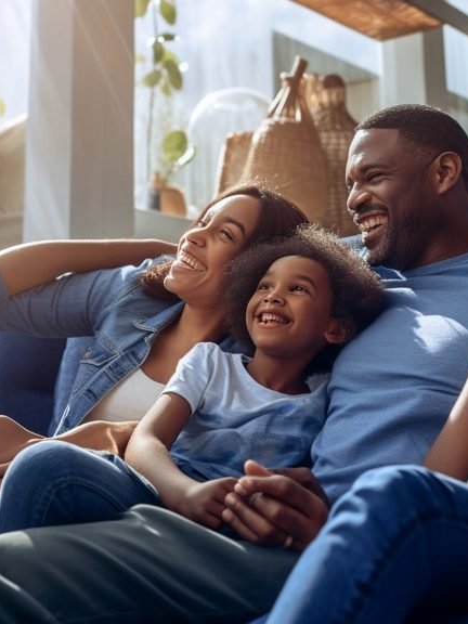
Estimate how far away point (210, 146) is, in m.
3.381
